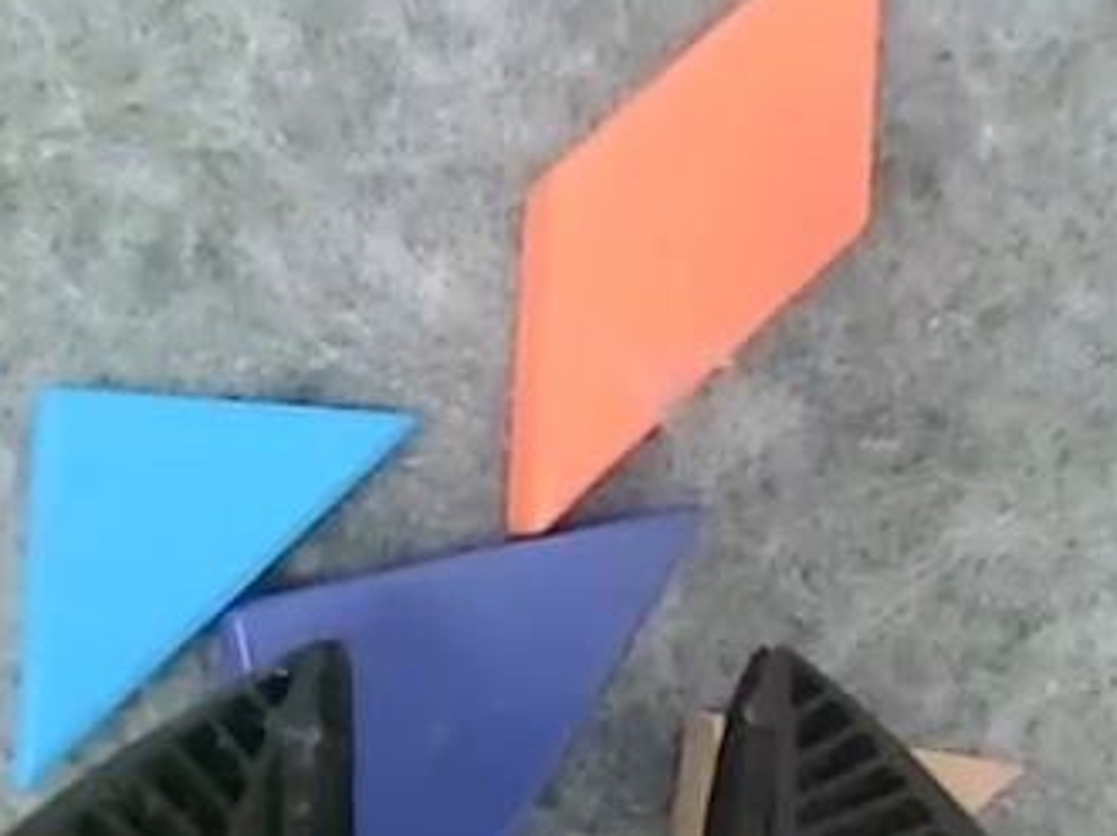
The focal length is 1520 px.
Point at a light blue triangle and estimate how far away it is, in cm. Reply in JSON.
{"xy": [170, 499], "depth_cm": 13.6}
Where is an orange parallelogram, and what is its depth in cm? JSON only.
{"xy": [719, 187], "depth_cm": 15.3}
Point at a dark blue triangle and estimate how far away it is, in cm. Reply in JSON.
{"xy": [485, 654], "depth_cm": 14.4}
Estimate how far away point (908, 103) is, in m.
0.17
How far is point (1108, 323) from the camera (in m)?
0.17
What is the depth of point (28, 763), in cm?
13.4
